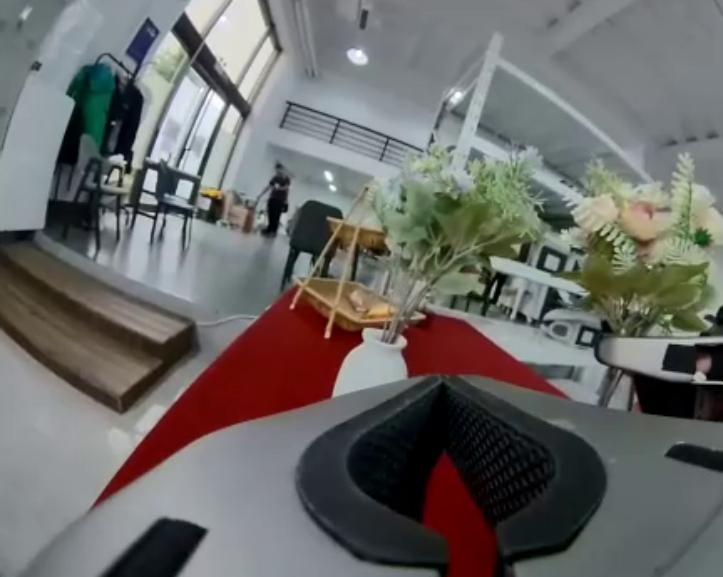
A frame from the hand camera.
viewer distance to the spot at pixel x=469, y=343 (feet): 2.1
measured depth of the spot at pixel x=571, y=338 (feet): 4.1
distance from the spot at pixel x=357, y=24 to the spot at pixel x=571, y=338 (feet): 19.7
more distant: the spot at pixel x=318, y=397 or the spot at pixel x=588, y=382: spot at pixel x=588, y=382
distance from camera to the spot at pixel x=226, y=82 (feet): 12.0
